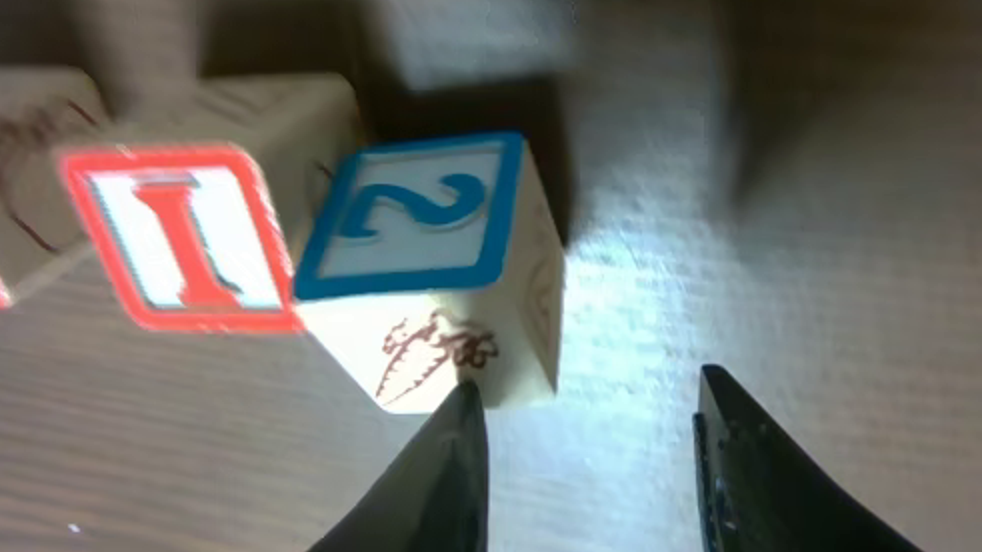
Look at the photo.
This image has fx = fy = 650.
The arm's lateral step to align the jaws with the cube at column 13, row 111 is 9 cm left.
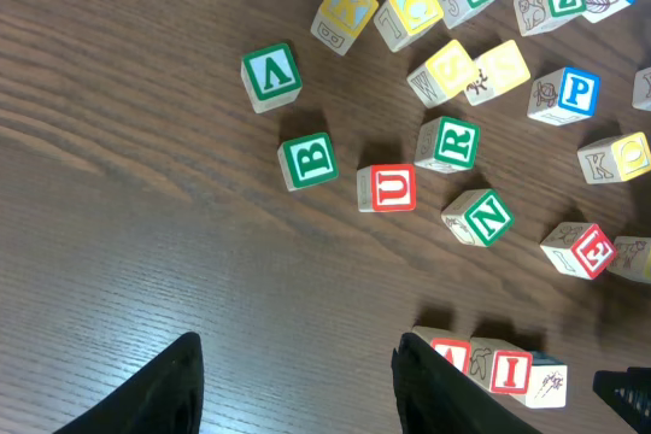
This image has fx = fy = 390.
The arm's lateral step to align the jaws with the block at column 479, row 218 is 12 cm right.
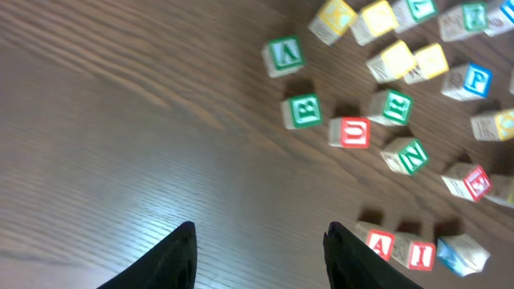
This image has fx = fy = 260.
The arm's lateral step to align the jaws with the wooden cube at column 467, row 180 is 23 cm right.
